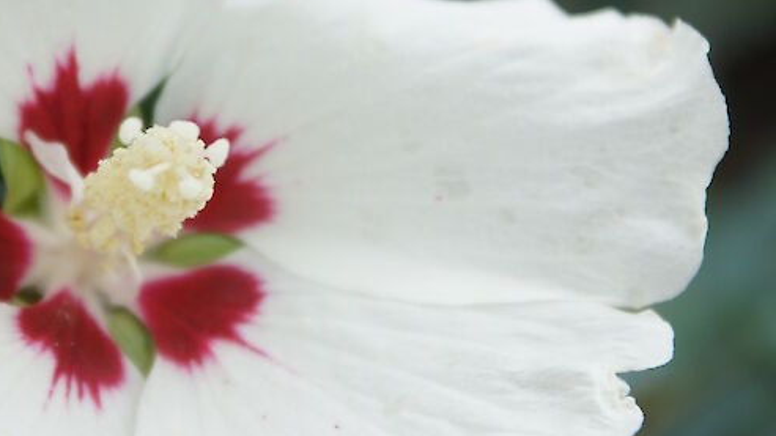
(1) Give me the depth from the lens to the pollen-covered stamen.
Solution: 27.8 centimetres
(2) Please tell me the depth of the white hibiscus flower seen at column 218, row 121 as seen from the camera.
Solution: 28.8 centimetres
